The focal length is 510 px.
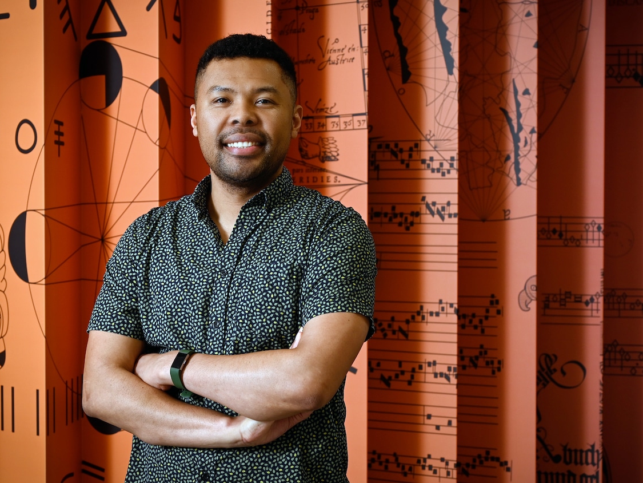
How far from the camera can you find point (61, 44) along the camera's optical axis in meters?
1.73

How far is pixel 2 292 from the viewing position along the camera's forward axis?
166 centimetres

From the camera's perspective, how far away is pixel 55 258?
5.58 feet

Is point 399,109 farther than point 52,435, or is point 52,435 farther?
point 399,109

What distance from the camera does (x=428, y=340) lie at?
1960 millimetres

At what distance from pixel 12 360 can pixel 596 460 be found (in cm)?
216

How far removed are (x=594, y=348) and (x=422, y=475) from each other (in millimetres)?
866

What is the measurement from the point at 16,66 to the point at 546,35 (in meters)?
1.95

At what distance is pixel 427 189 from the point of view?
1953 mm

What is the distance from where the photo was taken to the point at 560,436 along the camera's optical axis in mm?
2082

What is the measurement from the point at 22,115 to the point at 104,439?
1098 mm

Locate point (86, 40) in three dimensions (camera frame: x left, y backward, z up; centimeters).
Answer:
(80, -182, 69)

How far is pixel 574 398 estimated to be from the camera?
2064 millimetres

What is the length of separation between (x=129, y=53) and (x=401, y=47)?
3.23 feet

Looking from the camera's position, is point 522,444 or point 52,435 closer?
point 52,435

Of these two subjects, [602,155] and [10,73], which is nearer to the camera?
[10,73]

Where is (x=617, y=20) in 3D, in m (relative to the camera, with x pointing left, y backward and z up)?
(-1.27, -2.14, 0.95)

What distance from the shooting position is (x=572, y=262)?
2.07 meters

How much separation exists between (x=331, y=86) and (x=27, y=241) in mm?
1129

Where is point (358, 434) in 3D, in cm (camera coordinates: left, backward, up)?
(-14, -186, -70)

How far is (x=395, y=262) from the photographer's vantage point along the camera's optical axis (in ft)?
6.54
